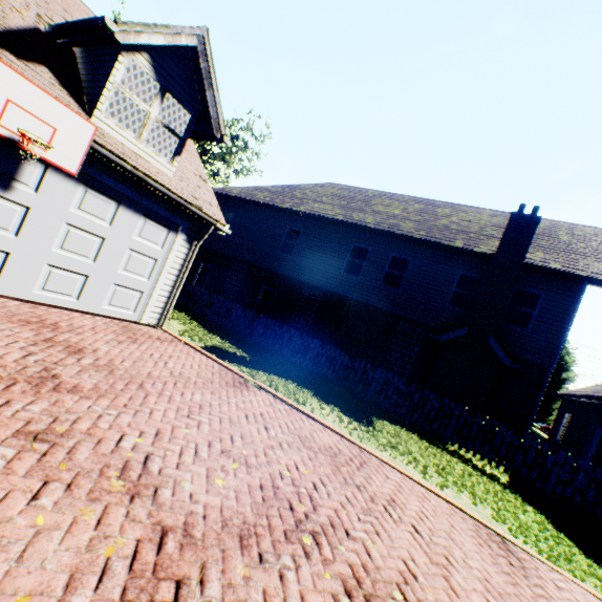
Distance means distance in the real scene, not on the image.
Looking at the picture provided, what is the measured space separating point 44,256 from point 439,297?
43.1 ft

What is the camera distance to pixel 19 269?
661 cm

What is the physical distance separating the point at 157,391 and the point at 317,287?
12.0 m

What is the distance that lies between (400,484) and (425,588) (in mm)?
2562

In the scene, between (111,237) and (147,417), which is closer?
(147,417)

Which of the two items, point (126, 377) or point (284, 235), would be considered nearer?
point (126, 377)

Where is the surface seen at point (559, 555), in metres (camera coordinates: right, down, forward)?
(4.72, 4.63, 5.99)

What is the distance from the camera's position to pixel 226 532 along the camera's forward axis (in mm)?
2956

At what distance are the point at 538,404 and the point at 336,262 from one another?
9885 mm

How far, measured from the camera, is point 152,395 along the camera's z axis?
16.7 feet

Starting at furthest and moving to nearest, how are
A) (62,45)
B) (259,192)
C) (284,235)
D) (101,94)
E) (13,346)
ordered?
(259,192) > (284,235) > (62,45) > (101,94) > (13,346)

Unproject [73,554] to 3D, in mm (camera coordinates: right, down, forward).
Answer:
(-1489, 1664, 2195)

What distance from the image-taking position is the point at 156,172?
323 inches

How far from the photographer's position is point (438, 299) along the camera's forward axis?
13982 millimetres

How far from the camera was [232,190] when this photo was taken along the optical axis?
70.6 ft

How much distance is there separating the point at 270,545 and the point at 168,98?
10331mm

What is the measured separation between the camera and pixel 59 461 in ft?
9.69

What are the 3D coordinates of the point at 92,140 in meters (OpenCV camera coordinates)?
(-3.96, -3.06, 6.48)

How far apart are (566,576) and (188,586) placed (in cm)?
619

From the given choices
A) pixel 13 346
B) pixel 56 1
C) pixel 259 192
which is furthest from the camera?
pixel 259 192

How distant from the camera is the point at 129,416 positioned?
4207 mm

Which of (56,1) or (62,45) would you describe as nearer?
(62,45)

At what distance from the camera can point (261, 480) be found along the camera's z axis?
403 centimetres
